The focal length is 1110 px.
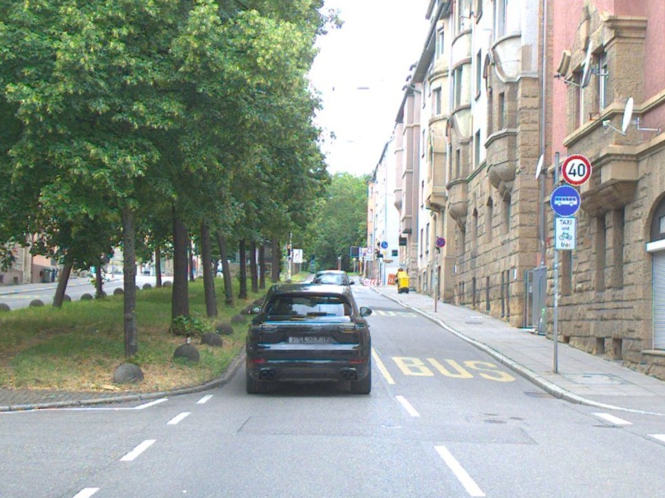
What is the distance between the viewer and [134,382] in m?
17.4

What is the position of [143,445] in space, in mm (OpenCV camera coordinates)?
(-1868, 1856, 11028)

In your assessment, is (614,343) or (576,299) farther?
(576,299)

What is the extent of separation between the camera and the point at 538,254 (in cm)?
3704

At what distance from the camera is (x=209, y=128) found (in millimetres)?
19823

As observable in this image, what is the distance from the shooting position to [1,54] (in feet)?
53.9

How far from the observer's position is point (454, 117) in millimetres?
51833

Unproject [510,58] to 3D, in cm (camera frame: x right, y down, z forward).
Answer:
(614, -628, 3858)

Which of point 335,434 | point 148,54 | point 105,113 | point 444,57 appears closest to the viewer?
point 335,434

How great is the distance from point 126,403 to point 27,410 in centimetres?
143

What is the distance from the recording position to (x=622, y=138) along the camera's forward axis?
23204 mm

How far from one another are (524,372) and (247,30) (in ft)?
30.7

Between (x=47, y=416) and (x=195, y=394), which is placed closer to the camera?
(x=47, y=416)

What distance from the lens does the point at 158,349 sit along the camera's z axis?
22049 mm

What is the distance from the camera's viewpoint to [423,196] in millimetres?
75512

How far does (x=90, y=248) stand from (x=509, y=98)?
1876 centimetres

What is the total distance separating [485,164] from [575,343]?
17743 mm

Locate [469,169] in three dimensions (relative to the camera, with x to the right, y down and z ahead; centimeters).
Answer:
(619, -344, 5038)

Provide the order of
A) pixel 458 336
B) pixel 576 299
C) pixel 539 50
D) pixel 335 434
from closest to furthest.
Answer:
pixel 335 434, pixel 576 299, pixel 458 336, pixel 539 50

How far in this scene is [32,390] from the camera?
1702 centimetres

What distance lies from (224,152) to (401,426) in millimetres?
6808

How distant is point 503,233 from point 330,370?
83.2ft

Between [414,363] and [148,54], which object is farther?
[414,363]
